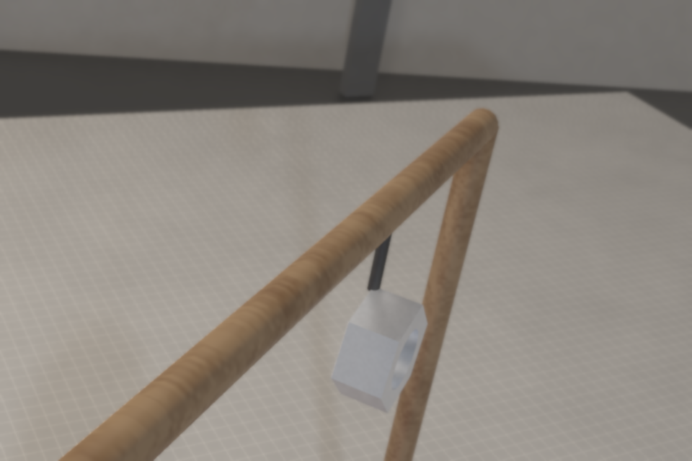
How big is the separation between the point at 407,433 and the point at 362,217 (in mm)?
146

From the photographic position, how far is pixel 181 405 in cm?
17.3

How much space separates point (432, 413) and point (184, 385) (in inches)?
15.70

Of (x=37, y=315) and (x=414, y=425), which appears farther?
(x=37, y=315)

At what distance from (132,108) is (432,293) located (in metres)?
2.454

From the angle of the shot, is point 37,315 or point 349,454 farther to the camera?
point 37,315

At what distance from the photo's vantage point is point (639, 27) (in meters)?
3.451

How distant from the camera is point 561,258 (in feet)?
2.435

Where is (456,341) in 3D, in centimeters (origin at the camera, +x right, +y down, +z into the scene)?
(6.5, 6.5, 62.6)

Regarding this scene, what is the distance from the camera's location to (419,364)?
35.1cm

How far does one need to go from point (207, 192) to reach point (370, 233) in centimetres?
51.2

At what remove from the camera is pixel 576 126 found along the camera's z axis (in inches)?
38.54

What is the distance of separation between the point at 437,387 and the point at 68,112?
2189mm

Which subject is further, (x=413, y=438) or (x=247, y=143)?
(x=247, y=143)

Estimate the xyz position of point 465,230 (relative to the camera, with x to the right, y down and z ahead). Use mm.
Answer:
(36, 0, 327)

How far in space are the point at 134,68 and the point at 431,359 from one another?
270.6 cm

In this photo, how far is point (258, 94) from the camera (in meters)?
2.936

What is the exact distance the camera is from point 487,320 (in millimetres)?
653

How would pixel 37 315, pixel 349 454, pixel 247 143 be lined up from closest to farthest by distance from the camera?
1. pixel 349 454
2. pixel 37 315
3. pixel 247 143

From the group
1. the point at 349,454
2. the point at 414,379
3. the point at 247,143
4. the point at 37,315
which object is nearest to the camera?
the point at 414,379

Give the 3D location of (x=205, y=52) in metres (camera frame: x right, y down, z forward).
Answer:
(-0.402, -0.510, 3.071)

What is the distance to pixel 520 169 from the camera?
0.868m

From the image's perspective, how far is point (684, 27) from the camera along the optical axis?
3500 mm
